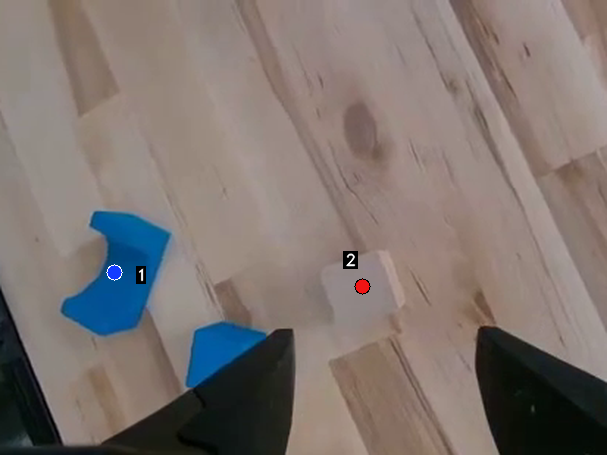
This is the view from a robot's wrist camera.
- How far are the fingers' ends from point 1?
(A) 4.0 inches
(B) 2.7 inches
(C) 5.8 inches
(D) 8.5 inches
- D
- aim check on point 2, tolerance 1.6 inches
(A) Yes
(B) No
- A
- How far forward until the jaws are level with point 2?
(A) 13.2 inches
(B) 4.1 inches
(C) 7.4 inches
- B
